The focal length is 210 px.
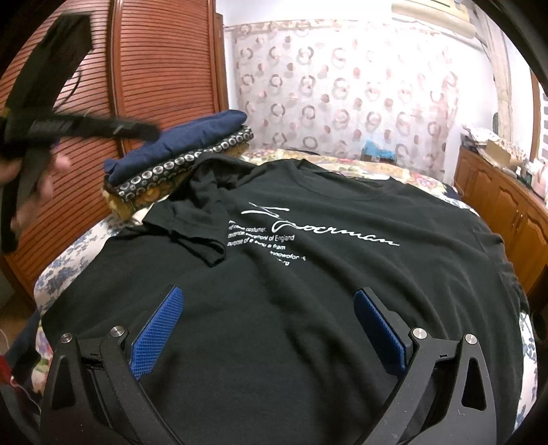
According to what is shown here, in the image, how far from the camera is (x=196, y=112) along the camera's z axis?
1033mm

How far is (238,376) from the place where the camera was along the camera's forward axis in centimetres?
11.8

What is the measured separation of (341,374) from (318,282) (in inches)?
3.79

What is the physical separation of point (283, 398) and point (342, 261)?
0.477 feet

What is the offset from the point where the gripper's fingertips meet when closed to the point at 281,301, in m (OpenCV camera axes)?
(0.010, 0.030, 0.050)

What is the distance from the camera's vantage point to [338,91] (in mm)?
1604

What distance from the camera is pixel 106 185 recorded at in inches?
11.45

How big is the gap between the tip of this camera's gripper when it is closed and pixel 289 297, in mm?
59

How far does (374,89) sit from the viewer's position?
1.450m

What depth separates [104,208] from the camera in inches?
26.92

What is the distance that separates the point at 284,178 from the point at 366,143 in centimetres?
180.6

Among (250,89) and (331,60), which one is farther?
(250,89)

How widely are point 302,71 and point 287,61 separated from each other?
0.176 m

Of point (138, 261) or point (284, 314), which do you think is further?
point (138, 261)

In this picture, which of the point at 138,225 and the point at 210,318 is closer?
the point at 210,318

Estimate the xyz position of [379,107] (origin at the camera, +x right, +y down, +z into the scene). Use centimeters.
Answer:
(102.7, -110.8, 153.3)

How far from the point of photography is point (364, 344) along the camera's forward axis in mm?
136

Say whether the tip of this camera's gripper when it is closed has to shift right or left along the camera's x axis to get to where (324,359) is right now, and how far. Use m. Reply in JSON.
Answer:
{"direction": "right", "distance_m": 0.039}

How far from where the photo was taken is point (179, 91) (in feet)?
2.851

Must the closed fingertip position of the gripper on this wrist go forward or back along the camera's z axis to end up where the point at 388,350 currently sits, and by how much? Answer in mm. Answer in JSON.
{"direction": "back", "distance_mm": 62}

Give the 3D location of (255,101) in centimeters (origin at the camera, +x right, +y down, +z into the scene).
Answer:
(-14.2, -131.9, 195.2)

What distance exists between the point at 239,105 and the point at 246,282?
231.1 centimetres

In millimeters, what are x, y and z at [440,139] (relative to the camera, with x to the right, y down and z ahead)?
(1632, -825, 1379)

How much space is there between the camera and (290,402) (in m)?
0.101

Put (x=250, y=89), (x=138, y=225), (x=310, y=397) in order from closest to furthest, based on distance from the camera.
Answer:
(x=310, y=397)
(x=138, y=225)
(x=250, y=89)

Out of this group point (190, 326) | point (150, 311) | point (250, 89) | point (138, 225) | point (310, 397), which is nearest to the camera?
point (150, 311)

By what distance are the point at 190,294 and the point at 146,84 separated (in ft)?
3.222
